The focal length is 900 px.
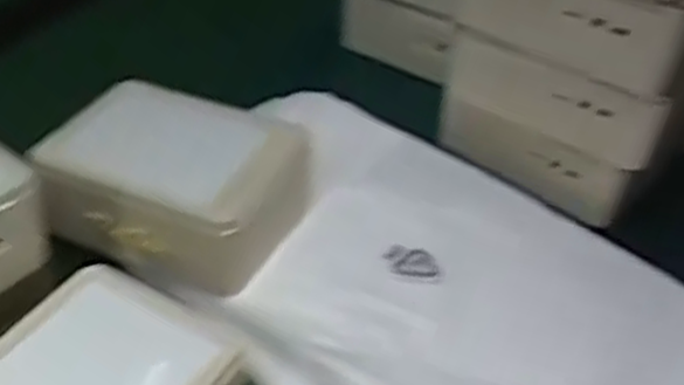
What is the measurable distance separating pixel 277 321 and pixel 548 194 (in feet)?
0.721

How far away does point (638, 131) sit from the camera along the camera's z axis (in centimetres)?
54.0

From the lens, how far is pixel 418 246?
0.549 metres

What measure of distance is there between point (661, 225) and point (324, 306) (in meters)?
0.552

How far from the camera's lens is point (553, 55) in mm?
535

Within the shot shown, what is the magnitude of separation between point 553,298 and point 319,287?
0.134 metres

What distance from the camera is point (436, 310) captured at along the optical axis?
510 mm

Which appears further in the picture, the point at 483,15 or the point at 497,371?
the point at 483,15

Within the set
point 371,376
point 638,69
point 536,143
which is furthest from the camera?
point 536,143

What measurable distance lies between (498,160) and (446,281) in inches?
4.51

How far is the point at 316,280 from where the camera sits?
511mm

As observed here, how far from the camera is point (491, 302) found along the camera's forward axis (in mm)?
516

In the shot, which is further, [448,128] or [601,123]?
[448,128]

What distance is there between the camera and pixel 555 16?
1.707 feet

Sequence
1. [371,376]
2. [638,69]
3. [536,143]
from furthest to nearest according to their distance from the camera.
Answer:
1. [536,143]
2. [638,69]
3. [371,376]

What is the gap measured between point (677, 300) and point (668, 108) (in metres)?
0.110

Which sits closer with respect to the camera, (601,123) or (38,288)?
(38,288)

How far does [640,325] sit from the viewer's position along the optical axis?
514 mm

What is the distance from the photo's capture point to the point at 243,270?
0.500 metres

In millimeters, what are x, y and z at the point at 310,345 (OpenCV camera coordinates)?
(-17, 82, 477)

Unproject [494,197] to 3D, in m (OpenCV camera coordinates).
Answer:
(0.097, 0.003, 0.591)

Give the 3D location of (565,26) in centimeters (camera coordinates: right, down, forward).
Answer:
(12.4, -9.2, 52.1)

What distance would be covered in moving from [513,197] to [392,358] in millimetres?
168
